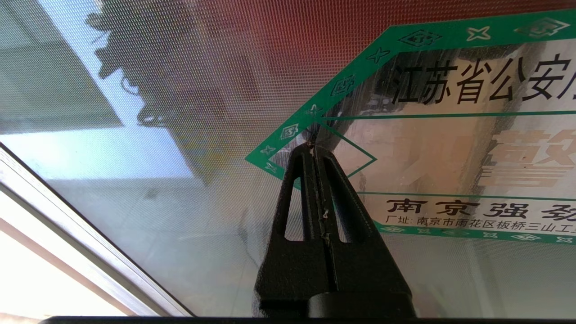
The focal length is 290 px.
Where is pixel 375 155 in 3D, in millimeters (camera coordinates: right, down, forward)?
(65, -7, 225)

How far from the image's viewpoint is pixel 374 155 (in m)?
0.226

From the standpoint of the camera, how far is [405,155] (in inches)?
8.78

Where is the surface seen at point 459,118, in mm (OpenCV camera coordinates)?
(109, -29, 188)

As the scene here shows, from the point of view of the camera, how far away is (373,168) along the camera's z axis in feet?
0.770

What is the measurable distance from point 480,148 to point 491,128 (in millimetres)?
21

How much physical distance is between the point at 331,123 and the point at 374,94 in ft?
0.118

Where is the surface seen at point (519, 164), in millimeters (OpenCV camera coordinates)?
(157, 0, 198)

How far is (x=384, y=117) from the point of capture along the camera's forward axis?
0.659 ft

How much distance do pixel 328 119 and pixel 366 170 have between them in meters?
0.060

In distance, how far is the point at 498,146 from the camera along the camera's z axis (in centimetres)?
20.0

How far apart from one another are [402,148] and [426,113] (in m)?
0.034

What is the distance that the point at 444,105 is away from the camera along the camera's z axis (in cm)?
18.3

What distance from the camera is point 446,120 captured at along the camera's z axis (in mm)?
193

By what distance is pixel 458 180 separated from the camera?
0.717 feet

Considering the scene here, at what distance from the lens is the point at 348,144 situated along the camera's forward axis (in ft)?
0.720

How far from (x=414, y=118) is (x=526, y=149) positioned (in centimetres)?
7.5
